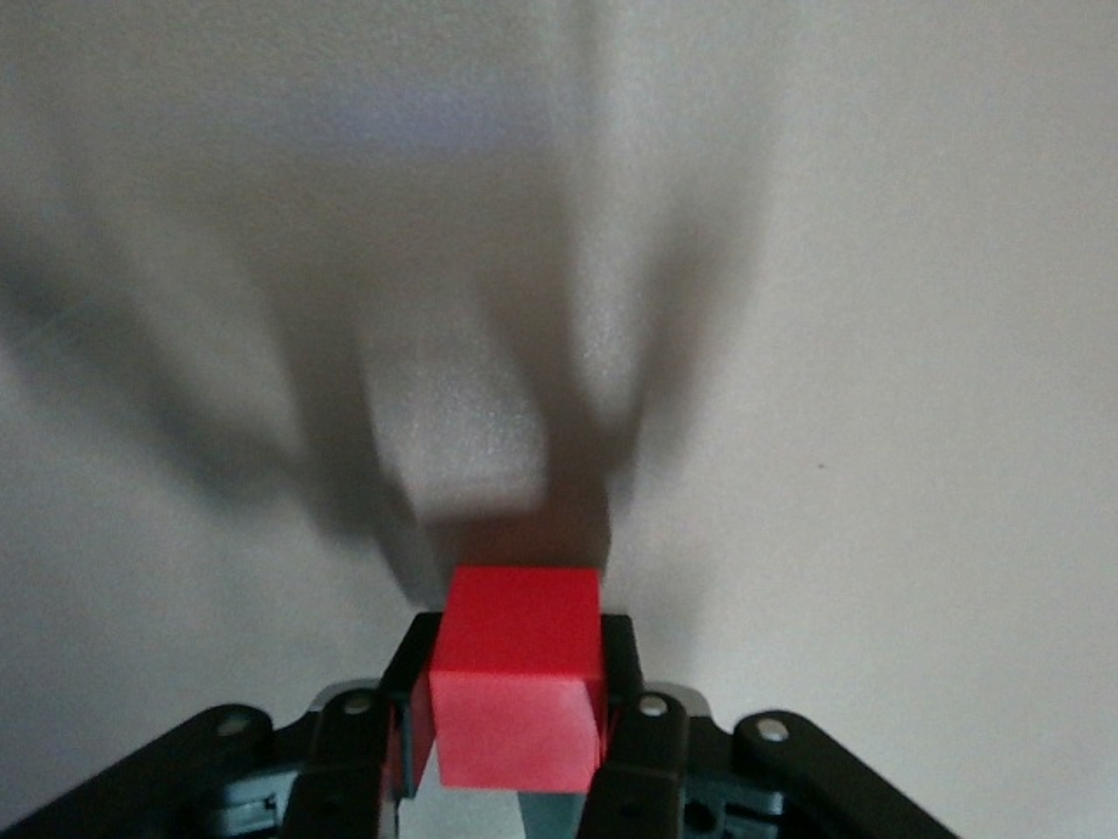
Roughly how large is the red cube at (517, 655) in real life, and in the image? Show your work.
Actual span ≈ 4.6 cm
Edges: (517, 567), (517, 789)
Span in pixels = 789 − 567 = 222 px
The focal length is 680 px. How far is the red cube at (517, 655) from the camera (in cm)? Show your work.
Depth = focal length × actual span ÷ span in pixels = 680 × 4.6 ÷ 222 = 14.1 cm
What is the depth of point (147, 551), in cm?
15.3
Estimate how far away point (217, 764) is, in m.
0.101
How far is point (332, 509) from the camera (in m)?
0.152
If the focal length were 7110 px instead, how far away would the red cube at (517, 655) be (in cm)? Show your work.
Depth = focal length × actual span ÷ span in pixels = 7110 × 4.6 ÷ 222 = 147.3 cm
